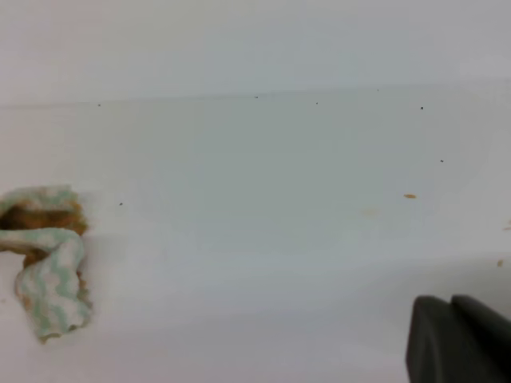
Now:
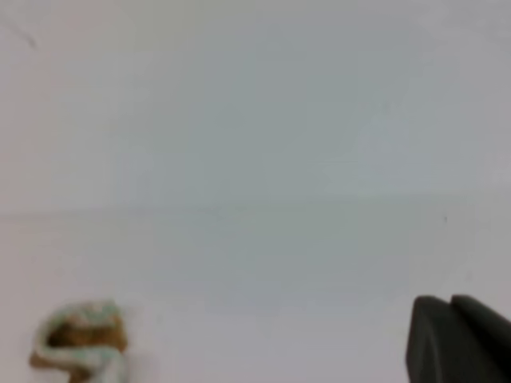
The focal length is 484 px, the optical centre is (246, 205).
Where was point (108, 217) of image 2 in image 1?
[61, 101]
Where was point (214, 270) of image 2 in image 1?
[177, 158]
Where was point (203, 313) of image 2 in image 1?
[165, 200]
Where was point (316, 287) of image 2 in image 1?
[283, 176]
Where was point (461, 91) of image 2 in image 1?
out of view
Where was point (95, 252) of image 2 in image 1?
[48, 136]
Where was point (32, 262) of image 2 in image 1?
out of view
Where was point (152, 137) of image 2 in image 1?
[106, 10]
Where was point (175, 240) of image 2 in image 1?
[135, 127]
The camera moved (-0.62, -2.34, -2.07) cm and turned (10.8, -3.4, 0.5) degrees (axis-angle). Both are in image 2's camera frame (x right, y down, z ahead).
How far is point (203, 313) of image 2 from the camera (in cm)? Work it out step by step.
Match in image 1: (165, 200)
Lens distortion: small
With the camera's turn undone = (165, 200) rotated by (-10.8, 3.4, -0.5) degrees = (194, 292)
Shift in y = 292 - 313 = -21 px
Pixels from centre = 292 - 205 = 87 px
Depth = (focal length · move down - pixels from centre · move ahead) / shift = (484 · (-2.34) - 87 · (-2.07)) / (-21) = (-1132.56 - (-180.09)) / (-21) = -952.47 / (-21) = 45.4 cm
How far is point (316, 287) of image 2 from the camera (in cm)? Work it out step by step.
Match in image 1: (283, 176)
Lens distortion: small
With the camera's turn undone = (283, 176) rotated by (-10.8, 3.4, -0.5) degrees = (313, 267)
Shift in y = 267 - 287 = -20 px
Pixels from centre = 267 - 205 = 62 px
Depth = (focal length · move down - pixels from centre · move ahead) / shift = (484 · (-2.34) - 62 · (-2.07)) / (-20) = (-1132.56 - (-128.34)) / (-20) = -1004.22 / (-20) = 50.2 cm
